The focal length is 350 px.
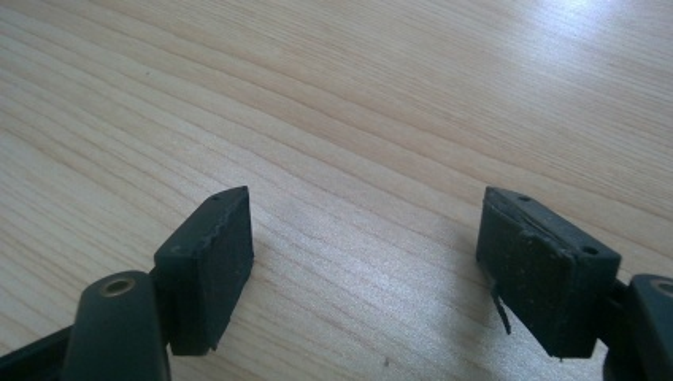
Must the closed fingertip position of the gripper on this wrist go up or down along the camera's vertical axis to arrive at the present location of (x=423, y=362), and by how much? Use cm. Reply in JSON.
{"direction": "down", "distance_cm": 4.2}

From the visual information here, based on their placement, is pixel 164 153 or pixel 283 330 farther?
pixel 164 153

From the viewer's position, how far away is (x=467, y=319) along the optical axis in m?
0.10

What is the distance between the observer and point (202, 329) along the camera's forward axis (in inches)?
2.56

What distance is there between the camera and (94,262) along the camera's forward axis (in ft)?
0.36

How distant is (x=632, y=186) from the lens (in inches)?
4.77

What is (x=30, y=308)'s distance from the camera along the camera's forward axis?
10.3 cm

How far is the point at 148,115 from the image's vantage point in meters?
0.14

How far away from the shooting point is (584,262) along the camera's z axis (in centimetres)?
6.1

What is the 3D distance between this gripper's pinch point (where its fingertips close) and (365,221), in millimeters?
5

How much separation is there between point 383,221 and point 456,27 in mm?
107

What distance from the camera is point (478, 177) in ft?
0.40

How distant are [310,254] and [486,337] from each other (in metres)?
0.06

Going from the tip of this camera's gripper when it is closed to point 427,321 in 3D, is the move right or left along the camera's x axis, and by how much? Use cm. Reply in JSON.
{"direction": "right", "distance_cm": 1.8}

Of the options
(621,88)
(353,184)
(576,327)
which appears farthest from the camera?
(621,88)

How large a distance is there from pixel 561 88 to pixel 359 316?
0.13 metres

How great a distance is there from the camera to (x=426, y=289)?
0.10 meters

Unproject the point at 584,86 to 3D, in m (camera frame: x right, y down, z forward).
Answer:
(0.104, -0.043, 0.144)

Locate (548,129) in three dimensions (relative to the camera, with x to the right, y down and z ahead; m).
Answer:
(0.082, -0.024, 0.133)

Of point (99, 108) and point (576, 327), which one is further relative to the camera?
point (99, 108)

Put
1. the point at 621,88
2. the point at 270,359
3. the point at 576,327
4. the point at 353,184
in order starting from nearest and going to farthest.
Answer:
the point at 576,327
the point at 270,359
the point at 353,184
the point at 621,88

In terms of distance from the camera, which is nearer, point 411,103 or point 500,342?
point 500,342

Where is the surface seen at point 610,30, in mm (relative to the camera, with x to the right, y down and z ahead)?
(128, -74, 160)

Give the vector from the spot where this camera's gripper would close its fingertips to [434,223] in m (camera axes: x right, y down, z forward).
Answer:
(0.024, 0.004, 0.003)

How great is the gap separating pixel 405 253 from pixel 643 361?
6.3 cm

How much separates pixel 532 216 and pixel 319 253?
0.06 meters

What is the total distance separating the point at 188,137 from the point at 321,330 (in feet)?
0.28
